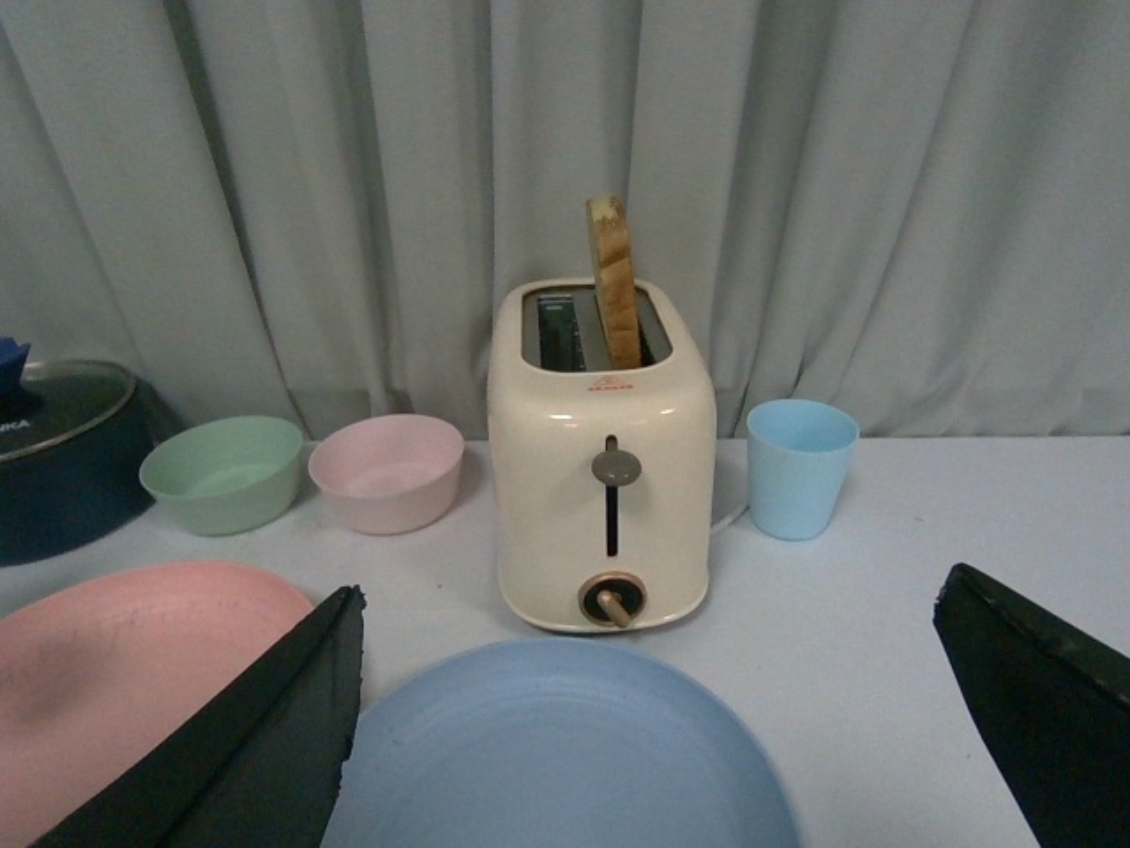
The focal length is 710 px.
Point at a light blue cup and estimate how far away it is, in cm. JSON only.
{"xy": [798, 467], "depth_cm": 46.7}
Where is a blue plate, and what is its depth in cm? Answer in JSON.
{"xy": [557, 751], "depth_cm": 35.8}
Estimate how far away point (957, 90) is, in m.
0.454
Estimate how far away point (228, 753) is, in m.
0.070
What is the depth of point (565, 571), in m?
0.393
